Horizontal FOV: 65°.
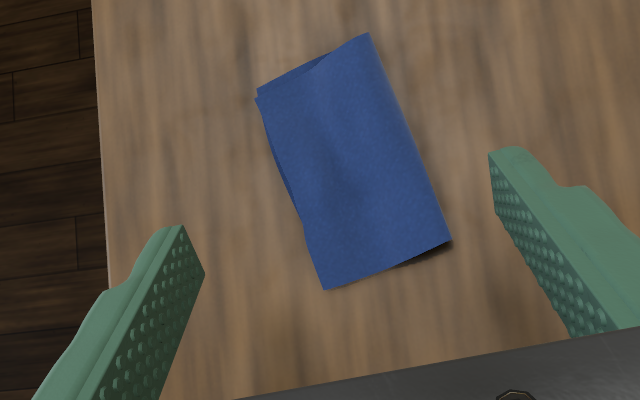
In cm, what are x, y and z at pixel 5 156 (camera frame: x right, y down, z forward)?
(-75.5, -10.4, 120.5)

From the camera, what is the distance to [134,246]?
271 millimetres

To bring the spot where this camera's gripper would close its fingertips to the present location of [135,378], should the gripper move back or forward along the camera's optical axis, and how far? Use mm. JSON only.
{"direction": "back", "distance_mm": 42}

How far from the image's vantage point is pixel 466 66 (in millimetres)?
253

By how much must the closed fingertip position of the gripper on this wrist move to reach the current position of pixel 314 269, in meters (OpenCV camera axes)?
(-0.008, 0.030, 0.102)

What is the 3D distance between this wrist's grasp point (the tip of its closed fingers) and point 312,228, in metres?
0.10

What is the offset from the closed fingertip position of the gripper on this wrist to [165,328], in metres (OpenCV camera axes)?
(-0.045, 0.028, -0.024)

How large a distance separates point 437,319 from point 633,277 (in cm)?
16.5

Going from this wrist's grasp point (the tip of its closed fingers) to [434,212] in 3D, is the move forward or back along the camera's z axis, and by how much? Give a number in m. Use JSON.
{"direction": "forward", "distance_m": 0.083}

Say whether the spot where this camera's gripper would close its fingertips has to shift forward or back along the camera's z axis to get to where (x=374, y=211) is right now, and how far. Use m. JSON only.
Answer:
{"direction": "forward", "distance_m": 0.096}

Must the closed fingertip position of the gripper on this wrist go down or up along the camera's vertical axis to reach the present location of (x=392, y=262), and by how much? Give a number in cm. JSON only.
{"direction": "down", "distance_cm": 2.5}

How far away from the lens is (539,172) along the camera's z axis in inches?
4.86

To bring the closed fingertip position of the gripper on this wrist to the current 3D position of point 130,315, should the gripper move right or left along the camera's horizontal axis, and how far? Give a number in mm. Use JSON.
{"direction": "left", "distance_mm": 49}

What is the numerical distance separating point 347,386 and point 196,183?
219mm

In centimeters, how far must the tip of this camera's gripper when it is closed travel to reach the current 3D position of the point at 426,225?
9.5

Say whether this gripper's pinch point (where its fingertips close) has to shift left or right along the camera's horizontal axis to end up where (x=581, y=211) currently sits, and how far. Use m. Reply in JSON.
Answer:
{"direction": "right", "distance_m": 0.049}

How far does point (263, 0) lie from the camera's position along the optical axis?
0.901ft

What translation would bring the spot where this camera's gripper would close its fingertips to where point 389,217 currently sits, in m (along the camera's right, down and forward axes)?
(0.029, 0.003, 0.092)

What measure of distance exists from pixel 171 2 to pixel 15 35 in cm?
120.1

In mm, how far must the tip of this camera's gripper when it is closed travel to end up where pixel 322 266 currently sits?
101
